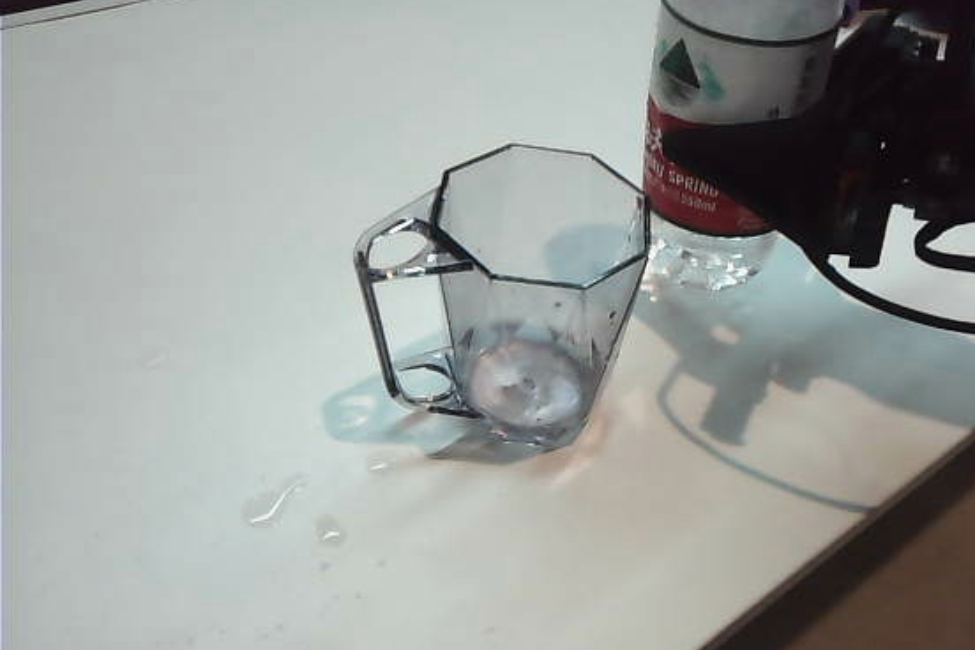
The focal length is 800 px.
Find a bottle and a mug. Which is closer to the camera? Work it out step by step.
Bottle: pixel (739, 57), depth ≈ 30.0 cm
Mug: pixel (532, 234), depth ≈ 33.1 cm
Depths: 30.0 < 33.1
Closer: bottle
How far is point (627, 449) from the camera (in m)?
0.35
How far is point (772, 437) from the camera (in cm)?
36.8
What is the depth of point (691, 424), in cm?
36.7
